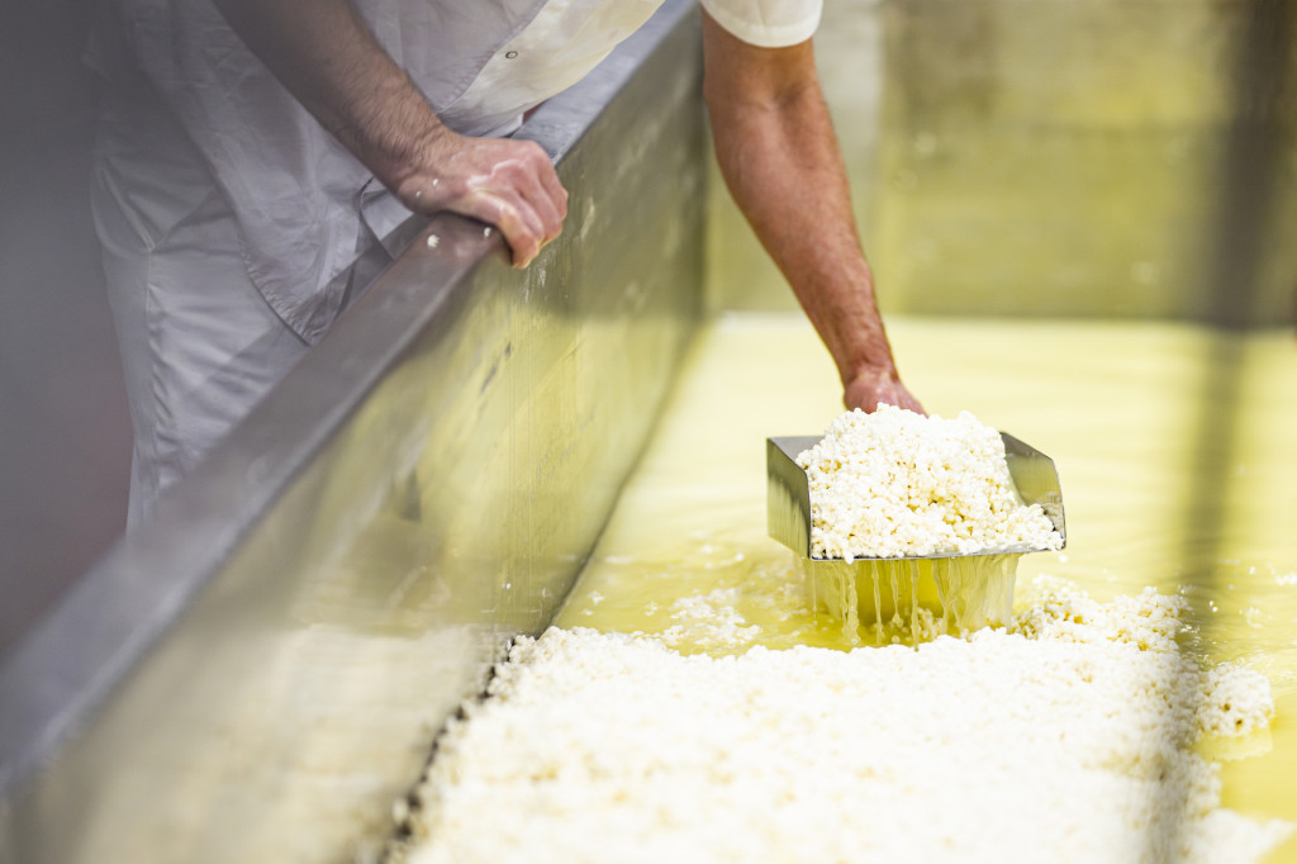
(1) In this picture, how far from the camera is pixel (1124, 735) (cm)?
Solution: About 146.4 centimeters from the camera.
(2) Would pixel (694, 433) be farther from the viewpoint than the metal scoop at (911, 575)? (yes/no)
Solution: Yes.
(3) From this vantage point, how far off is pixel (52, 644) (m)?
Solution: Roughly 1.127 meters from the viewpoint.
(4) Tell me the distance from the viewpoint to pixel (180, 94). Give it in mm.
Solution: I'd estimate 1659 millimeters.
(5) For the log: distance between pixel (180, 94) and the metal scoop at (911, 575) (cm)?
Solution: 72.8 centimeters
